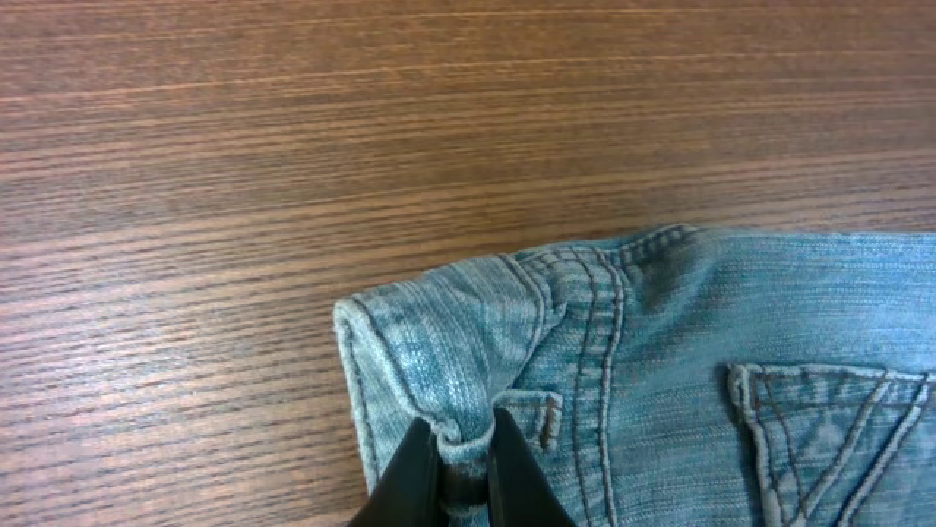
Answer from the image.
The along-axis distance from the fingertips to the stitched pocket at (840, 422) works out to 2.9 cm.
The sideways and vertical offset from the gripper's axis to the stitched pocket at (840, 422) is 10.5 cm right and 2.6 cm down.
